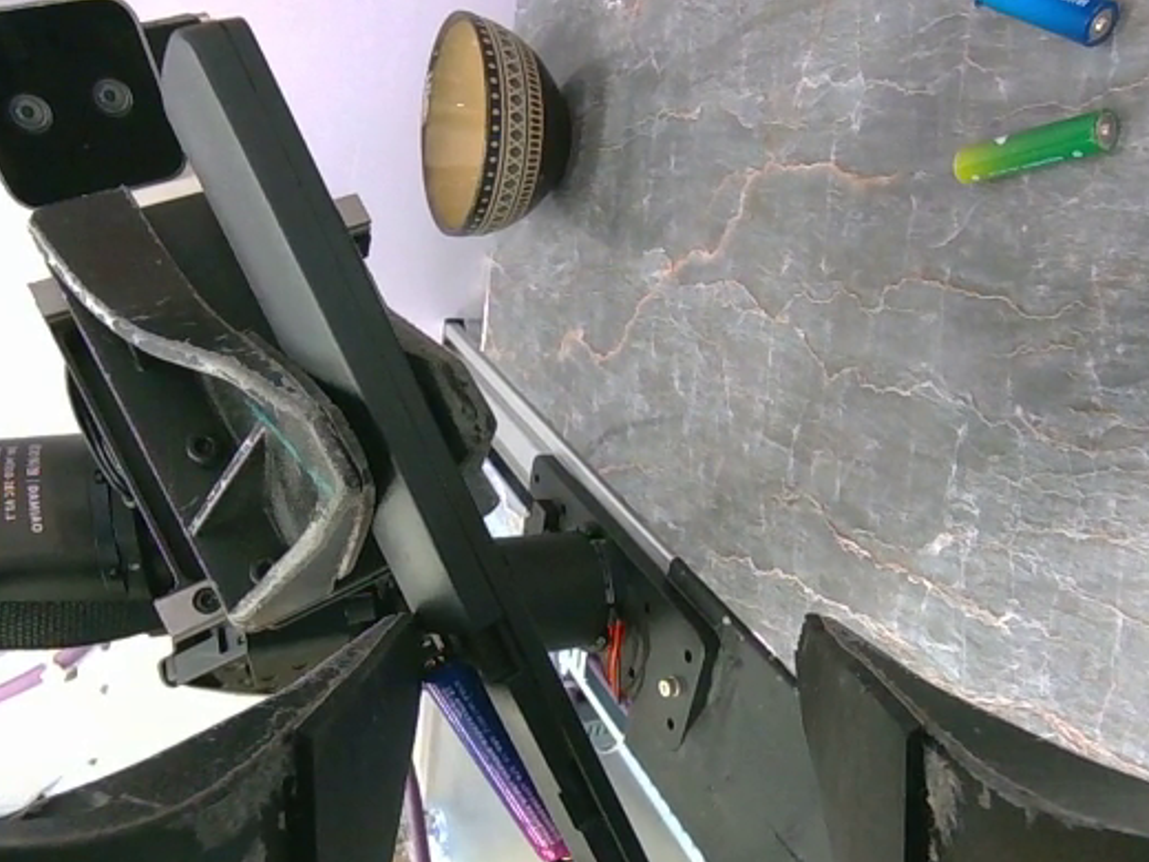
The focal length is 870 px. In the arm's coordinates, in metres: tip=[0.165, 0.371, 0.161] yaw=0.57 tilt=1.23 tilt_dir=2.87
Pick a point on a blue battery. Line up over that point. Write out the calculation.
Blue battery: pixel (1090, 29)
Spot straight below the gripper: (608, 635)
Error right in the image ≈ -0.009 m, ignoring height (the point only appears right of the landing spot because of the viewpoint)
Error up in the image ≈ 0.133 m
Image right, in the arm's axes = (cos(yaw), sin(yaw)) = (cos(0.57), sin(0.57)) = (0.842, 0.540)
Image up, in the arm's axes = (-sin(yaw), cos(yaw)) = (-0.540, 0.842)
Move = error right × image right + error up × image up = -0.009 × (0.842, 0.540) + 0.133 × (-0.540, 0.842) = (-0.079, 0.107) m
New position = tip + move = (0.165, 0.371) + (-0.079, 0.107) = (0.086, 0.478) m
Length of the move = √((-0.079)² + 0.107²) = 0.133 m
Lined up already (within 0.02 m)? 0.133 ≥ 0.02, so no
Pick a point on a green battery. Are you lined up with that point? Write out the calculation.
Green battery: pixel (1083, 135)
Spot straight below the gripper: (608, 635)
Error right in the image ≈ -0.007 m, ignoring height (the point only appears right of the landing spot because of the viewpoint)
Error up in the image ≈ 0.107 m
Image right, in the arm's axes = (cos(yaw), sin(yaw)) = (cos(0.57), sin(0.57)) = (0.842, 0.540)
Image up, in the arm's axes = (-sin(yaw), cos(yaw)) = (-0.540, 0.842)
Move = error right × image right + error up × image up = -0.007 × (0.842, 0.540) + 0.107 × (-0.540, 0.842) = (-0.064, 0.086) m
New position = tip + move = (0.165, 0.371) + (-0.064, 0.086) = (0.101, 0.457) m
Length of the move = √((-0.064)² + 0.086²) = 0.107 m
Lined up (within 0.02 m)? 0.107 ≥ 0.02, so no
